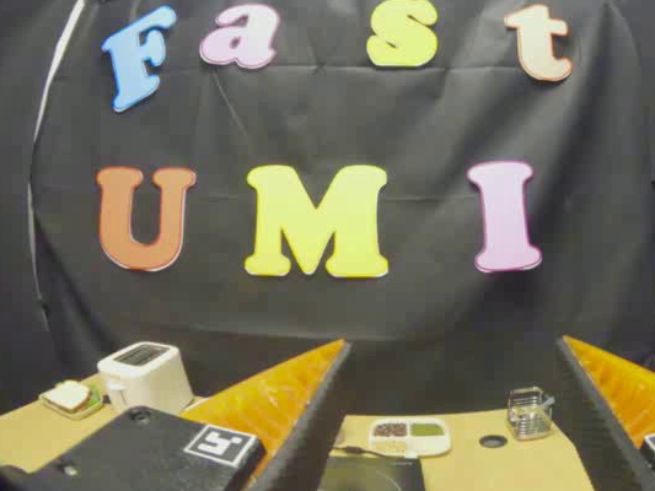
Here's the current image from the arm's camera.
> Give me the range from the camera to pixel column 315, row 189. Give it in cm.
I'd say 102.2 cm.
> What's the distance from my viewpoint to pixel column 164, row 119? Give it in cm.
It's about 102.8 cm away.
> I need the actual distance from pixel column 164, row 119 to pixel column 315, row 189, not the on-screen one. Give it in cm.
roughly 51.2 cm
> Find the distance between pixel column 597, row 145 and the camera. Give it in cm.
The depth is 83.0 cm.
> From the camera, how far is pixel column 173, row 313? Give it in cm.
Approximately 103.5 cm.
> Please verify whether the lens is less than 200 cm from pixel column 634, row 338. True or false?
true
